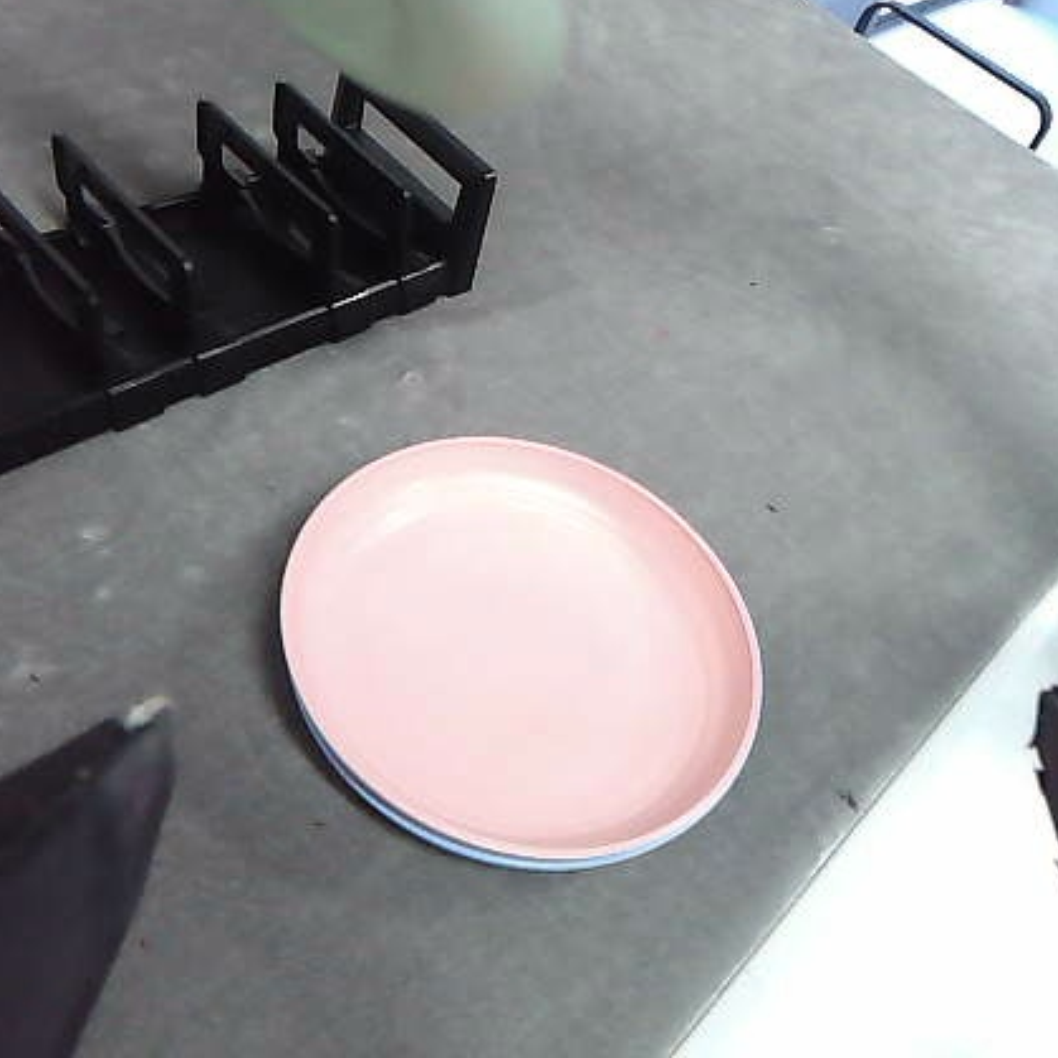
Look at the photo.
Hey, how wide's the pink plate? Give it in inches. Format: JSON
=> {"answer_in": 7.8}
Depth reading at the pink plate? Give it in inches. Format: JSON
=> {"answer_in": 19.2}
